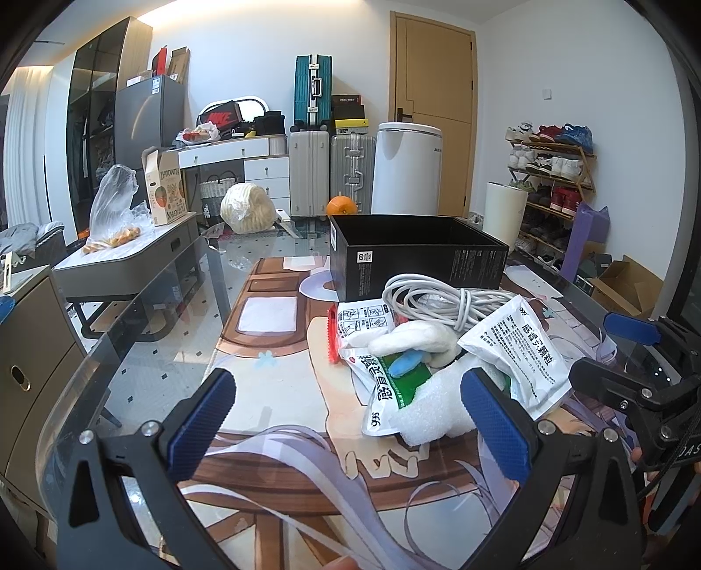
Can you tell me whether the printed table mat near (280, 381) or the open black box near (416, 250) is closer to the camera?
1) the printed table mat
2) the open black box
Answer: 1
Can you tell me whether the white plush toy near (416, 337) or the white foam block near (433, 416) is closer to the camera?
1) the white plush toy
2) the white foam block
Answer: 2
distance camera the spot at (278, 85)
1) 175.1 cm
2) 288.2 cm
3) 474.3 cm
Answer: 1
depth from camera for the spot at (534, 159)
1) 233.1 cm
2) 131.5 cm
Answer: 2
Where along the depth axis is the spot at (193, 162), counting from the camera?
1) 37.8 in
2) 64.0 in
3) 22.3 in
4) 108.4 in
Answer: 2
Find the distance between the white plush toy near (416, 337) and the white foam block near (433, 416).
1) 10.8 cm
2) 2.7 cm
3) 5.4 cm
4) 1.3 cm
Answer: 3
